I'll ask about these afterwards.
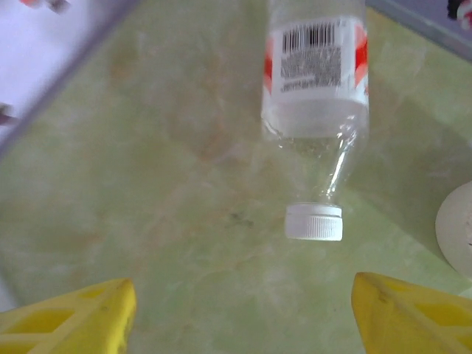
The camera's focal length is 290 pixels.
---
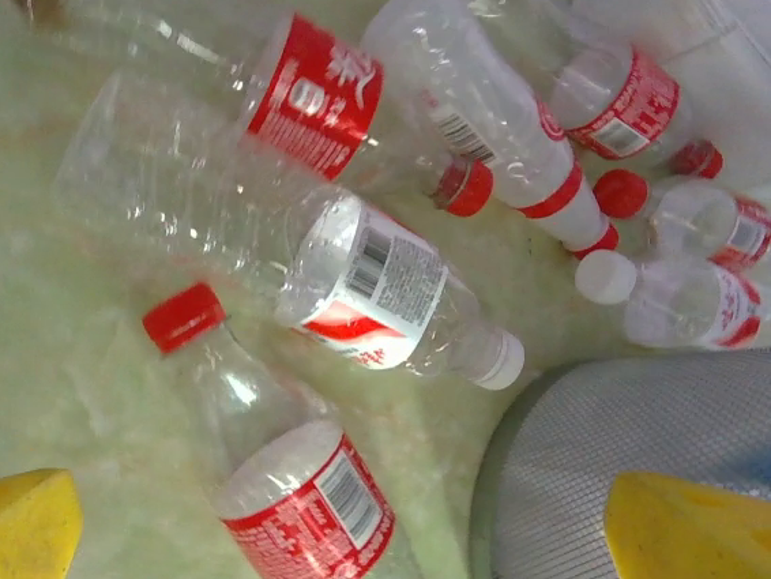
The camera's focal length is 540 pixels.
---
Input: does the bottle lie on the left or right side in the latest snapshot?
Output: left
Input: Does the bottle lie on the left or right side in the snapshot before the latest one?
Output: right
